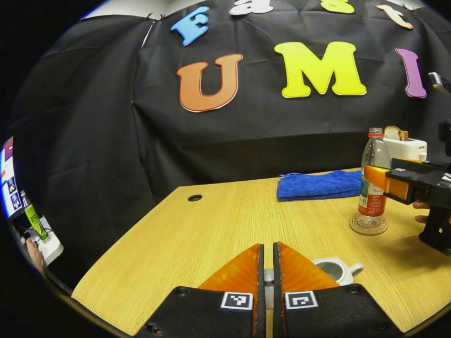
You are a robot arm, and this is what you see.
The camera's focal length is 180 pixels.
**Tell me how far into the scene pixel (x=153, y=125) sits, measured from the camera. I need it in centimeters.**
Estimated at 78.1 cm.

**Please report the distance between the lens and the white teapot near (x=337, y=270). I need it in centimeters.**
14.5 cm, roughly.

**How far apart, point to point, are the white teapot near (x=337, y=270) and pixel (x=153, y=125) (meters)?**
Best guess: 0.882 m.

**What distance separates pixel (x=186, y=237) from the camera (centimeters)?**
I'd say 37.1 cm.

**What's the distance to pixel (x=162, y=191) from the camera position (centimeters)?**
Around 84.1 cm.

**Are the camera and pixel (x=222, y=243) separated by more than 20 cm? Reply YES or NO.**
YES

